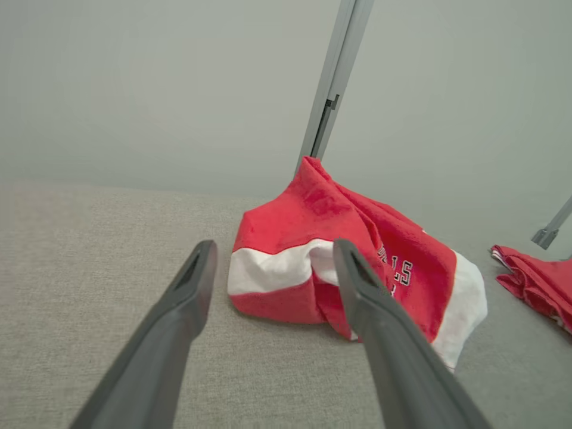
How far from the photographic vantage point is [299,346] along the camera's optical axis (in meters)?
0.239

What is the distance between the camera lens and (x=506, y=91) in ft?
2.456

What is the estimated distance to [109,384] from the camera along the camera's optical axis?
0.183 ft

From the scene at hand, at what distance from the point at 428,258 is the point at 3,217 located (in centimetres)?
43.1

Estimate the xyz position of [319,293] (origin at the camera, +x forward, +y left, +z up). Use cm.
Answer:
(23.0, -2.6, -6.1)

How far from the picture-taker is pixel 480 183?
2.986 feet

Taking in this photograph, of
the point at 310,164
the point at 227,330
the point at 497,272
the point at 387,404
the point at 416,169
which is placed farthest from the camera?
the point at 416,169

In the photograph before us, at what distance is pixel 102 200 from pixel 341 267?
0.366 meters

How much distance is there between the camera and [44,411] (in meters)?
0.165

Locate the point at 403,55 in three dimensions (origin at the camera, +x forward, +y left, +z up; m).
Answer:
(0.651, -0.264, 0.359)

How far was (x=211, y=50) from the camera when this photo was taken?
1.826 feet

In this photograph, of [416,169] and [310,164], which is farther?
[416,169]

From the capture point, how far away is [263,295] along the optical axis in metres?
0.229

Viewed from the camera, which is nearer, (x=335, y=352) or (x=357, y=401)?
(x=357, y=401)

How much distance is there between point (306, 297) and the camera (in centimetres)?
21.9

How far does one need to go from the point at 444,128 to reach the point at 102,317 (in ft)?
2.787

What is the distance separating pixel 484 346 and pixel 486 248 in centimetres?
24.7

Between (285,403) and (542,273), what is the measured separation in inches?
14.56

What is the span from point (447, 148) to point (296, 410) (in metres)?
0.821

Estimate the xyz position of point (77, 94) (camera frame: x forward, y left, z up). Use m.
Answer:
(0.542, 0.401, 0.231)

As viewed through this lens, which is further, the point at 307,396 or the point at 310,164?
the point at 310,164

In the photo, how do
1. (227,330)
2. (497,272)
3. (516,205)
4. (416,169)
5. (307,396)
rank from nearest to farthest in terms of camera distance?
(307,396), (227,330), (497,272), (416,169), (516,205)

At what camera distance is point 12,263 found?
0.803 feet
